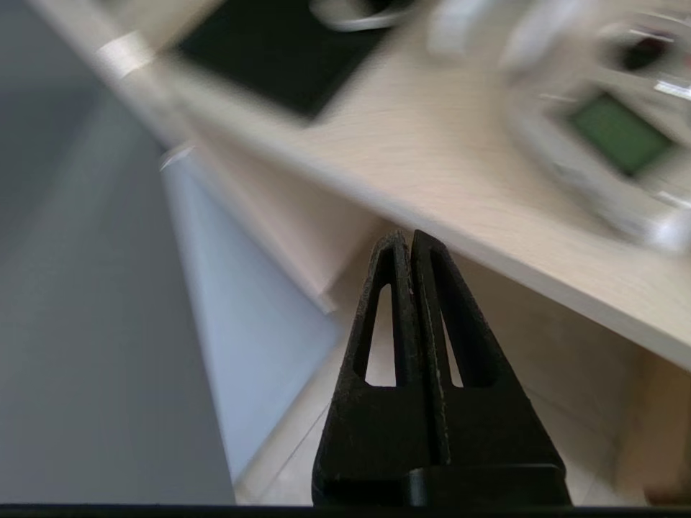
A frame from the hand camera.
Operator: What is the range offset of the spot at pixel <517, 352> behind the spot at pixel <41, 80>? Use a full sentence.
Robot: The difference in camera distance, the spot at pixel <517, 352> minus the spot at pixel <41, 80>, is 69.9cm.
Operator: Measure the spot at pixel <41, 80> to the spot at pixel <93, 34>, straight line. Use a full sentence.
Robot: A straight line from the spot at pixel <41, 80> to the spot at pixel <93, 34> would be 7.2cm long.
